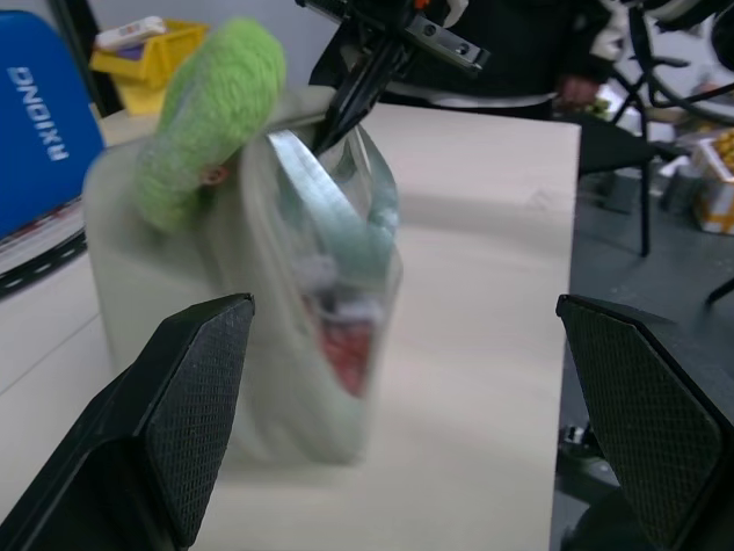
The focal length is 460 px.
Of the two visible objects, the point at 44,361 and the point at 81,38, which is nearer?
the point at 44,361

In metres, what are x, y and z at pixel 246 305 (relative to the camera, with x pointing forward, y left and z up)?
(0.098, 0.026, -0.006)

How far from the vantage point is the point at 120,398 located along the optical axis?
62mm

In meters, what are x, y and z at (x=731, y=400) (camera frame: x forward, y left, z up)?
(0.061, -0.049, -0.017)

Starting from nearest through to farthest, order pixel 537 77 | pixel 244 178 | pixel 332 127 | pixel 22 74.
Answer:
1. pixel 244 178
2. pixel 332 127
3. pixel 22 74
4. pixel 537 77

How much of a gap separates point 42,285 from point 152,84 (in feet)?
1.474

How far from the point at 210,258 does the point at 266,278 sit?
28 mm

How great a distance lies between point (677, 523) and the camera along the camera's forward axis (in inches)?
2.47

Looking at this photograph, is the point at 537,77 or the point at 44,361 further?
the point at 537,77

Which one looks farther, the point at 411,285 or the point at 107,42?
the point at 107,42

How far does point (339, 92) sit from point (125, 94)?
65.1 centimetres

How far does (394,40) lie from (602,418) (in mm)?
241

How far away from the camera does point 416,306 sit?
0.382m

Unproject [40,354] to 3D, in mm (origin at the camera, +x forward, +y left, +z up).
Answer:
(345, 252, -61)

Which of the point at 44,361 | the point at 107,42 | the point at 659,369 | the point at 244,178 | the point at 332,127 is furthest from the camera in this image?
the point at 107,42

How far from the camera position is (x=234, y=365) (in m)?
0.090

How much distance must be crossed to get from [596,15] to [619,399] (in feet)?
3.236

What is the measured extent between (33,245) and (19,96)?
14.3 centimetres

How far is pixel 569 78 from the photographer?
87.0 cm

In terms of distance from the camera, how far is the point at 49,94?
458 mm

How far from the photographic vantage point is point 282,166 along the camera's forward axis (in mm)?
187

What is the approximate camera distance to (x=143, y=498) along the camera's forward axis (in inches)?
2.38

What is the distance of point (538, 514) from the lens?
0.251 m
